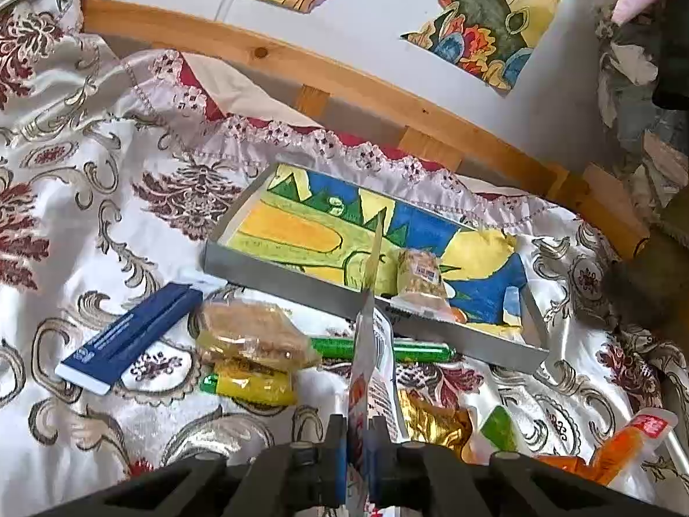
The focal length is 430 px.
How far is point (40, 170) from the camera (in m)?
0.306
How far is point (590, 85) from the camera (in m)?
0.706
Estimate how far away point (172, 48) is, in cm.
52.8
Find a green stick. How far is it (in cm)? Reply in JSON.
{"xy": [412, 350], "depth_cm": 37.3}
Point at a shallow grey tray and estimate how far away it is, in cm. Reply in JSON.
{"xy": [296, 291], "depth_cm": 39.0}
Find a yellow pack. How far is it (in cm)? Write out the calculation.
Position in the image: (253, 387)
Endpoints: (214, 376), (295, 391)
Size in the image = √((295 - 214)² + (391 - 376)²) = 82 px
Actual size ≈ 5.3 cm
Depth = focal length × actual size / size in the image = 430 × 5.3 / 82 = 27.8 cm
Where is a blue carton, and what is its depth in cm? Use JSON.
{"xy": [131, 338], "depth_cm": 26.7}
